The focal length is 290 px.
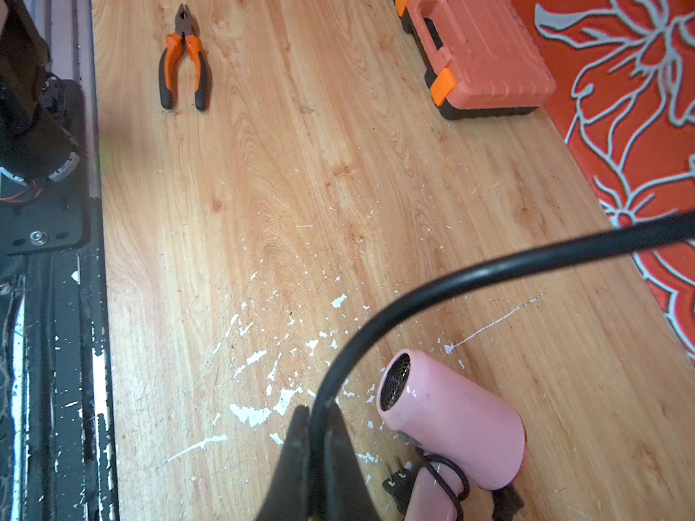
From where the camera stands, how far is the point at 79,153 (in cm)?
29.4

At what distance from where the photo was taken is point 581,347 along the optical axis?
41.8cm

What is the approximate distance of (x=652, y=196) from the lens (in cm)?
49.5

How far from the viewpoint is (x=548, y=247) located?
69 millimetres

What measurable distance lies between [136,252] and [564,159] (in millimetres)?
656

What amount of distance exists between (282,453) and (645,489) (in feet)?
1.674

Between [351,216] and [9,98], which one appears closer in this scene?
[9,98]

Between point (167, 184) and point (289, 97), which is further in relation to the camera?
point (289, 97)

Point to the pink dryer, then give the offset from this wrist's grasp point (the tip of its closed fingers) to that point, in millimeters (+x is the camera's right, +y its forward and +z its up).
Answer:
[450,420], offset (95, 164, -77)

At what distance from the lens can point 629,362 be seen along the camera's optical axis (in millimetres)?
434

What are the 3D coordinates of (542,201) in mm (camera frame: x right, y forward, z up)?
(299, 486, 86)

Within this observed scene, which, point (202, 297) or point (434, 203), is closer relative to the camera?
point (202, 297)

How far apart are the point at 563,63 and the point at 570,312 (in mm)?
423

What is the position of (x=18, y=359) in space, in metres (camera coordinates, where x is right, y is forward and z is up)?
(-0.289, 0.228, -0.081)

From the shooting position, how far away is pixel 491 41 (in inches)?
19.14

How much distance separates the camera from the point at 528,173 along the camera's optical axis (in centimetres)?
49.8

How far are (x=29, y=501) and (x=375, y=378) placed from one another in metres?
0.305

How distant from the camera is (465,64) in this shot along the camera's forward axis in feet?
1.469
